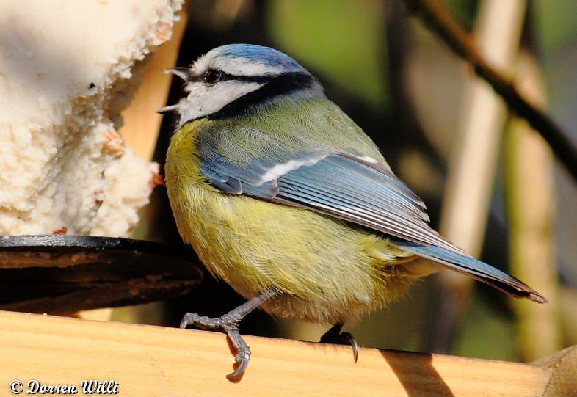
approx. length of the bird (metres)	0.108
the bird physical width (metres)	0.065
the bird depth from viewpoint (metres)	0.282
